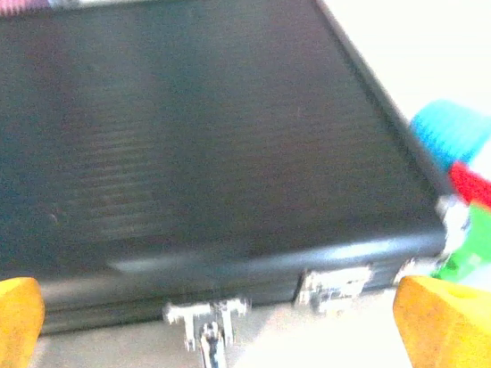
- To center the black case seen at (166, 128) on the gripper's axis, what sideways and vertical motion is required (inches)?
- 0.9 inches left, then 0.7 inches up
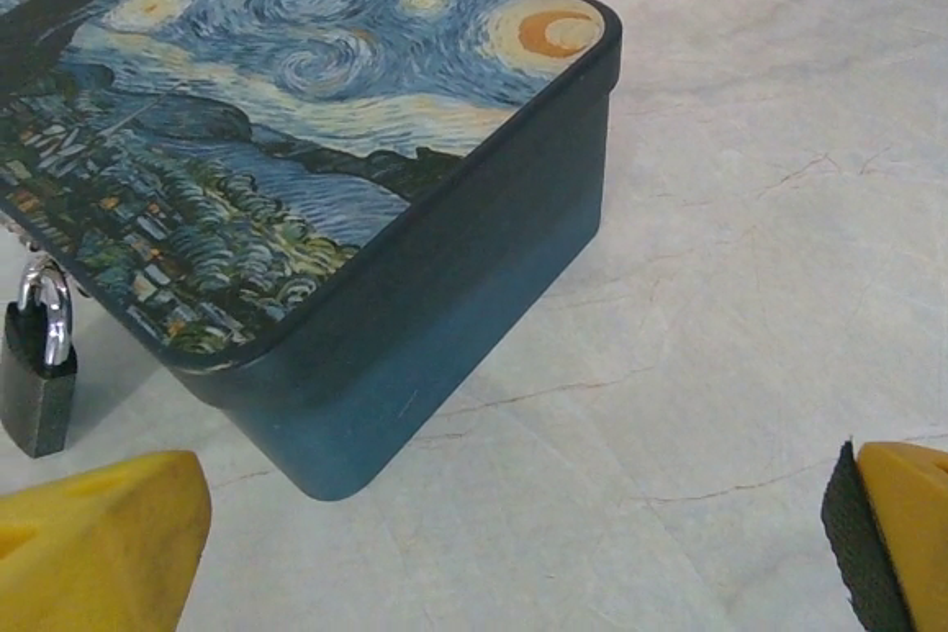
- To center the tin seen at (311, 158) on the gripper's axis, what sideways and vertical motion is required (inches)?
- 1.7 inches left, then 1.2 inches up
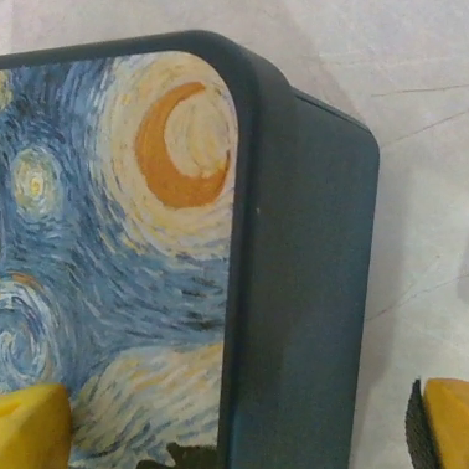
- To center the blue swirly tin seen at (34, 236) on the gripper's axis, what sideways and vertical motion is required (inches)?
- 1.7 inches left, then 1.0 inches up
